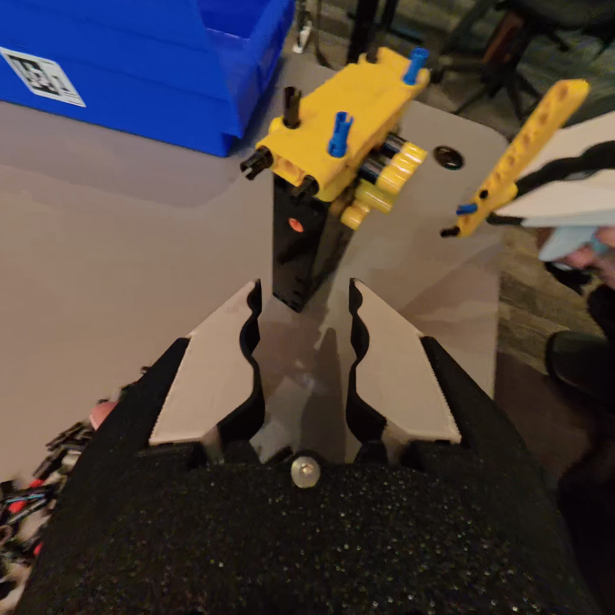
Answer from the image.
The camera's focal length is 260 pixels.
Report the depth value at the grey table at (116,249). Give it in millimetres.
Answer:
182 millimetres.
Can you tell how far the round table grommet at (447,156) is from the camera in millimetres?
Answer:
267 millimetres.
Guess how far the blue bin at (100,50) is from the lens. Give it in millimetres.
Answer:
162 millimetres.
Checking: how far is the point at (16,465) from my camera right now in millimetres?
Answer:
132 millimetres.
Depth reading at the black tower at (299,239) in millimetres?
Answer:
118 millimetres.
